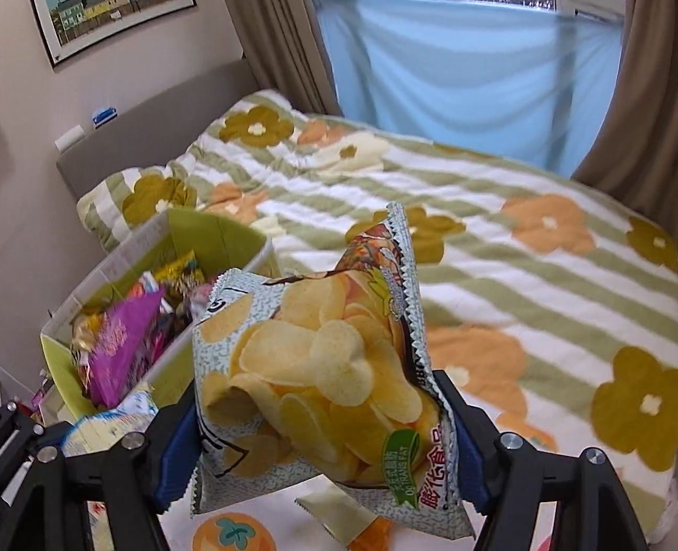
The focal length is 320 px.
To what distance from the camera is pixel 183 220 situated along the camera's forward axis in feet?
1.509

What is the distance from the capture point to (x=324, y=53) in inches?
49.99

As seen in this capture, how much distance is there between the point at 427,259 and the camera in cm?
71.9

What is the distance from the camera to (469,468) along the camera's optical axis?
0.236 feet

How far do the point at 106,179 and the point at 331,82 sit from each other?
109.7cm

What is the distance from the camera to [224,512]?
0.859ft

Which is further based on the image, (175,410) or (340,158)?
(340,158)

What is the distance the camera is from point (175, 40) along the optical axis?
1087 mm

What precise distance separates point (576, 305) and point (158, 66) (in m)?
1.755

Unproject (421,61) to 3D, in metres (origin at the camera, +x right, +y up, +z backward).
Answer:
(0.364, 0.911, -1.126)

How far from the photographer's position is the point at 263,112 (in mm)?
1259

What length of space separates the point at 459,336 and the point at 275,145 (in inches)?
39.02

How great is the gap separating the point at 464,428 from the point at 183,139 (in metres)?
1.502

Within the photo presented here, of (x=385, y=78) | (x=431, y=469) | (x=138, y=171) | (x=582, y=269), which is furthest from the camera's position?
(x=385, y=78)

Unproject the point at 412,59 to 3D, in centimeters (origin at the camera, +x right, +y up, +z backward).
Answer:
(33.0, 92.9, -113.9)

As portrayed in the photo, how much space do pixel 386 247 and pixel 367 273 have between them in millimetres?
13

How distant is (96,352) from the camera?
0.253 m

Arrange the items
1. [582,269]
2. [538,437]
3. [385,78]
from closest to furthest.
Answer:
[538,437]
[582,269]
[385,78]

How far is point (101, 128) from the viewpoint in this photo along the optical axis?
3.067 ft

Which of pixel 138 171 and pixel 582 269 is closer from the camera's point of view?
pixel 582 269

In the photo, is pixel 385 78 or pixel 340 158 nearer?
pixel 340 158

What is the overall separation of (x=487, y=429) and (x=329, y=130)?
1347 mm

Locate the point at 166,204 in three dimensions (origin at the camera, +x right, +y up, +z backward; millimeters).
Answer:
(-601, 257, -1004)
